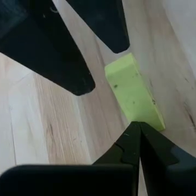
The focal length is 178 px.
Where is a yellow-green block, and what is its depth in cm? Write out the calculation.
Position in the image: (133, 91)
Edges: (119, 104), (148, 90)
Span in pixels = sqrt((148 - 119)**2 + (104 - 90)**2) = 32 px
Actual span ~ 1.9 cm
Distance = focal length * actual span / span in pixels = 178 * 1.9 / 32 = 10.6 cm
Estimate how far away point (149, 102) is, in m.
0.103
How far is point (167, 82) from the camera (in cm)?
11.7
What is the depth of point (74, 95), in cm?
15.1
